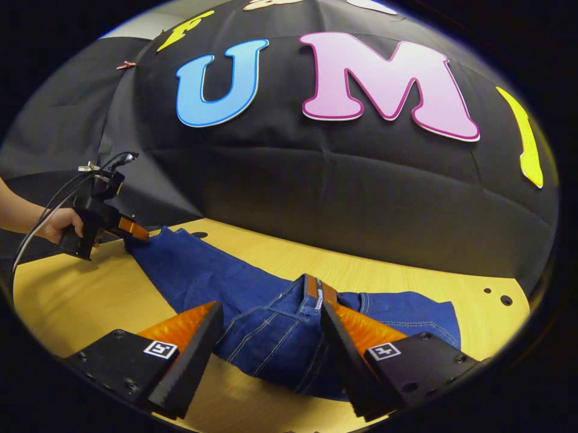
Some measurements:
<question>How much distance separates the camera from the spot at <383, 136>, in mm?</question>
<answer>285 millimetres</answer>
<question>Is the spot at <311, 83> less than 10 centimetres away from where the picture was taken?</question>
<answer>Nope</answer>
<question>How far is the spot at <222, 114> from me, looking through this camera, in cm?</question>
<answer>37.9 centimetres</answer>
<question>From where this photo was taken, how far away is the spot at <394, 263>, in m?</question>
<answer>0.378 metres</answer>
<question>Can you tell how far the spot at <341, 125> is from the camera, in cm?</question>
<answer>30.7 centimetres</answer>
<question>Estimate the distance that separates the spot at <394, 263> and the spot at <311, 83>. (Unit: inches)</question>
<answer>18.0 inches</answer>
